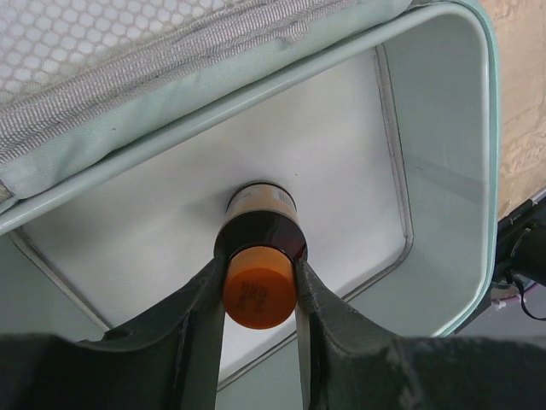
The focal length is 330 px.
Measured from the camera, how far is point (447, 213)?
0.797 feet

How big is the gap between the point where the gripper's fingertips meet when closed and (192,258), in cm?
8.2

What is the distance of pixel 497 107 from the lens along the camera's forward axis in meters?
0.174

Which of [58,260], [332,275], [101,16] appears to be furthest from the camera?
[332,275]

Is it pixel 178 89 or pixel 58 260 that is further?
pixel 58 260

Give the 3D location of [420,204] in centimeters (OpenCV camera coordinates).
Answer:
(11.4, -0.3, 26.7)

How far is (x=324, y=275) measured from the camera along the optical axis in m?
0.274

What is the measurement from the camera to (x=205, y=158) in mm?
193

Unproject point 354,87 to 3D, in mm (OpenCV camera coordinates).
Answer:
(50, -79, 218)

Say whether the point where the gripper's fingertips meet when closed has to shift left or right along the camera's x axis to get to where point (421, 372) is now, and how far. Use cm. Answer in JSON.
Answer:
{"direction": "right", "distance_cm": 2.1}

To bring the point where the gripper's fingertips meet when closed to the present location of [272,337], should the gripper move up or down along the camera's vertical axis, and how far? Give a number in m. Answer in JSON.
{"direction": "down", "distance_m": 0.082}

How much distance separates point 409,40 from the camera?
18.7cm

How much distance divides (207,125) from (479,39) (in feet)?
0.439

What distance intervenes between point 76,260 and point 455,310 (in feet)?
0.864

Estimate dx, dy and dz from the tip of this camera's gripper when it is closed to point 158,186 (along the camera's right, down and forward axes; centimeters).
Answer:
(-6.0, -3.6, 3.9)

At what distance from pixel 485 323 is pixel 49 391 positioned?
21.00 inches

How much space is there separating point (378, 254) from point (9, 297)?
10.01 inches

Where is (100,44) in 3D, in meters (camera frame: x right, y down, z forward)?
(-0.049, -0.045, 0.091)

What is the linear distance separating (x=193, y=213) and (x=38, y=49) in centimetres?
12.5

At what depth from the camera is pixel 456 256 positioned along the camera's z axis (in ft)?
0.846

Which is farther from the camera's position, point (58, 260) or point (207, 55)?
point (58, 260)

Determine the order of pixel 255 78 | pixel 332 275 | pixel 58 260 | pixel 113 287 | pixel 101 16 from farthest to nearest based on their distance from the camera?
pixel 332 275 > pixel 113 287 > pixel 58 260 > pixel 255 78 > pixel 101 16

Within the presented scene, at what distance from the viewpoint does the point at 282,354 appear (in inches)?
10.66

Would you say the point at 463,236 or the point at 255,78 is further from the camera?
the point at 463,236

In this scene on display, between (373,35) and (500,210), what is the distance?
1.084 ft

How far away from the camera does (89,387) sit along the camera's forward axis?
35mm

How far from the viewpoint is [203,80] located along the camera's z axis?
0.106m
